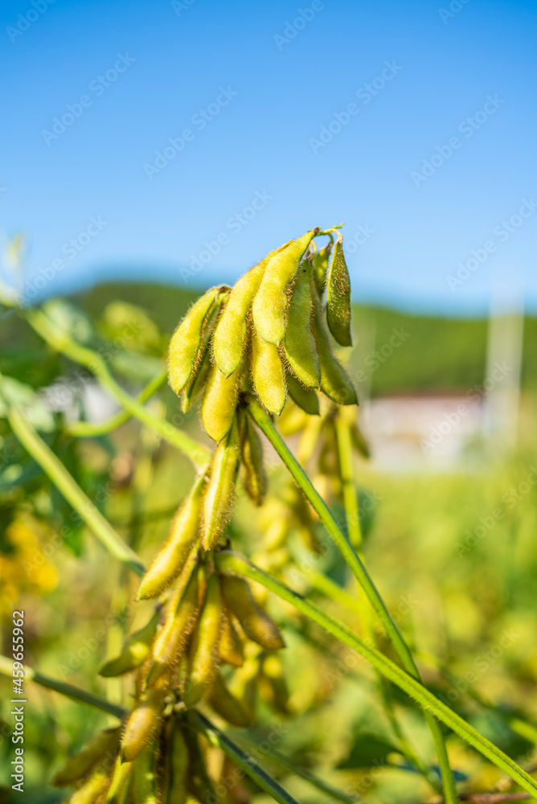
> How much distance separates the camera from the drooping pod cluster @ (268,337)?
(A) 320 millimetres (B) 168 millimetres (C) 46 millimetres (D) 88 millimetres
(A)
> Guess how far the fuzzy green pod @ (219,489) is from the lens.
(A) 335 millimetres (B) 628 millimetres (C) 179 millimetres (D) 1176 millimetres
(A)
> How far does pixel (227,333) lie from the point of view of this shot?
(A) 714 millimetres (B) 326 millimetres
(B)
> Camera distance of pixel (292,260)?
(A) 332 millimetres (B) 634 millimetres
(A)
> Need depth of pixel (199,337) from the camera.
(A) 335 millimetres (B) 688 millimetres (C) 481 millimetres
(A)
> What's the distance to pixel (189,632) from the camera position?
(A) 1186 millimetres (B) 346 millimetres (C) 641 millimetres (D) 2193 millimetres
(B)
